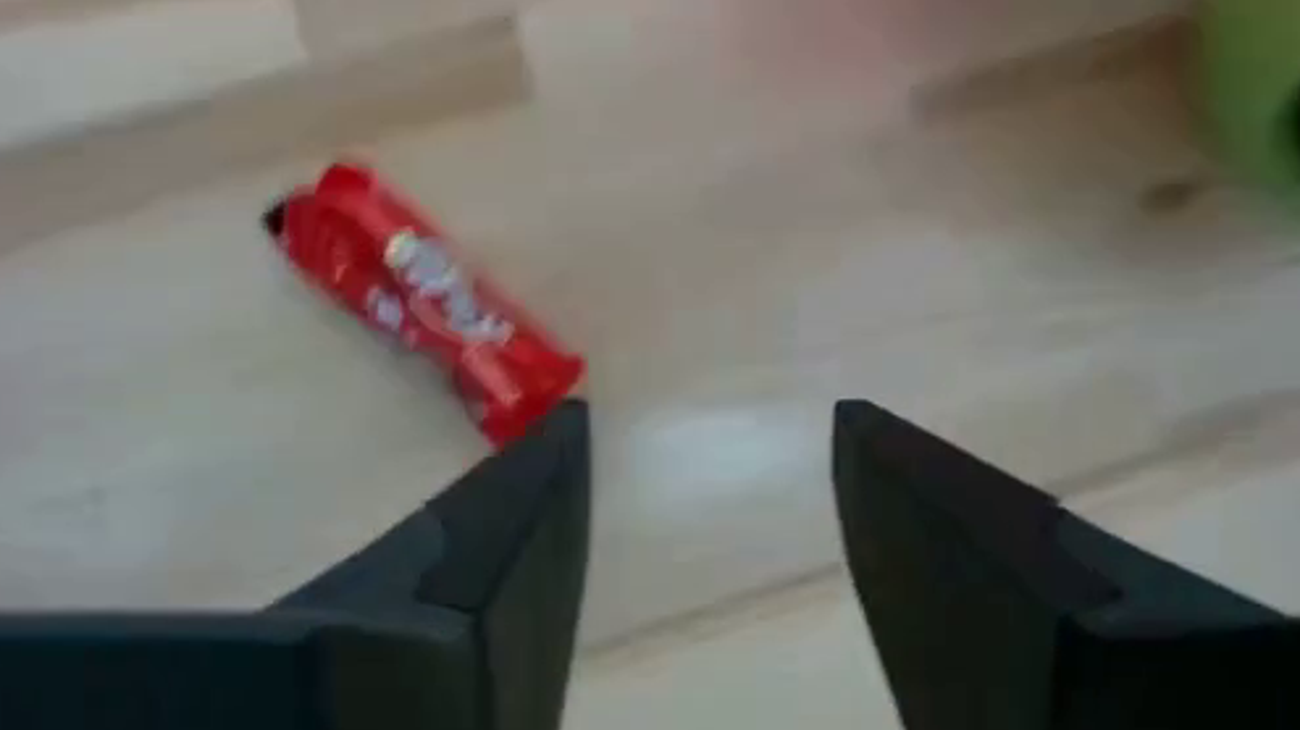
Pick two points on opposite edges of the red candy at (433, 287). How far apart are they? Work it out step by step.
Real size ≈ 2.5 cm
Edges: (390, 335), (459, 259)
Apparent size = √((459 − 390)² + (335 − 259)²) = 103 px
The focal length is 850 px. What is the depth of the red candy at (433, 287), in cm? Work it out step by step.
Depth = focal length × real size / apparent size = 850 × 2.5 / 103 = 20.6 cm
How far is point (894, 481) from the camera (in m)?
0.084
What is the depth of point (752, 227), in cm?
22.4
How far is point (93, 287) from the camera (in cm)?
20.9
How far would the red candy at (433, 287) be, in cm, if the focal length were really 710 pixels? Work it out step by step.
Depth = focal length × real size / apparent size = 710 × 2.5 / 103 = 17.2 cm
